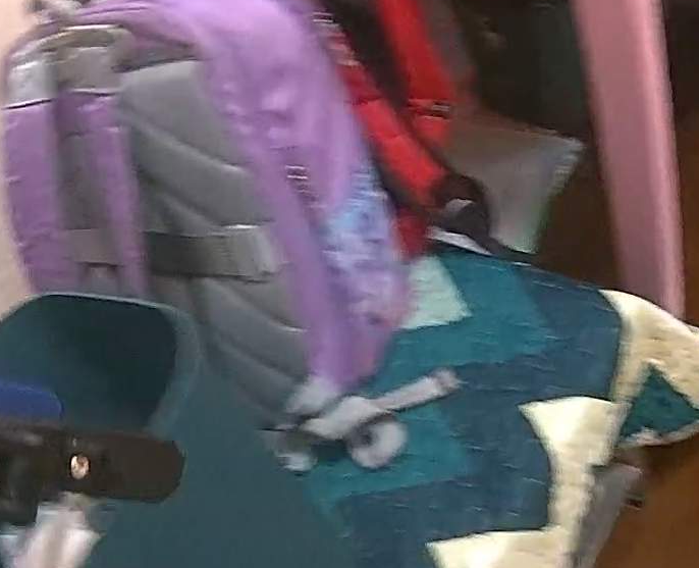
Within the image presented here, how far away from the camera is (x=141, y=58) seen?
53.1cm

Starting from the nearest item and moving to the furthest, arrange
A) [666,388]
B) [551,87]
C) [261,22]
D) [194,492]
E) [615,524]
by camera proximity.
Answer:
[194,492]
[261,22]
[666,388]
[615,524]
[551,87]

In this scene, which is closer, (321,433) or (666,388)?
(321,433)

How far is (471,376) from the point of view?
681 millimetres

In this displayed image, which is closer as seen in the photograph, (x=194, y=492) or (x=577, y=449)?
(x=194, y=492)

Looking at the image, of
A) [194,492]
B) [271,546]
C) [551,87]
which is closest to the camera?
[194,492]

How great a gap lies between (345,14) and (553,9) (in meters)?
0.410

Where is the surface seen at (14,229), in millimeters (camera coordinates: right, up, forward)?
(-302, 60, 645)

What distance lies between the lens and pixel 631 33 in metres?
0.568

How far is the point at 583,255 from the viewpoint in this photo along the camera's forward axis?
1.219 meters

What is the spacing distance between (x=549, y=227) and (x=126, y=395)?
0.852 metres

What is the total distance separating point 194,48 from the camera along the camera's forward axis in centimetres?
51.3

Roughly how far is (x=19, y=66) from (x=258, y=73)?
0.218 meters

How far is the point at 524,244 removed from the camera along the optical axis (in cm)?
90.8

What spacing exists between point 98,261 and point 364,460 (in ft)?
0.981

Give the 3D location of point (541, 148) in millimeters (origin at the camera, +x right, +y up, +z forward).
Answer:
(268, 200, 1057)

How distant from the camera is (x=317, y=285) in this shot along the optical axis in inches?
24.34

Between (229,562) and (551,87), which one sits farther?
(551,87)

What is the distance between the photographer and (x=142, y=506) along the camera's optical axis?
355 mm

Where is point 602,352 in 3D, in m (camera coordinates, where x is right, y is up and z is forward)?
(0.226, -0.057, 0.654)

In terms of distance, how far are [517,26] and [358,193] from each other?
0.496 metres

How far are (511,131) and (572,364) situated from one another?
54.4 cm

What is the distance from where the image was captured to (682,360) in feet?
2.385
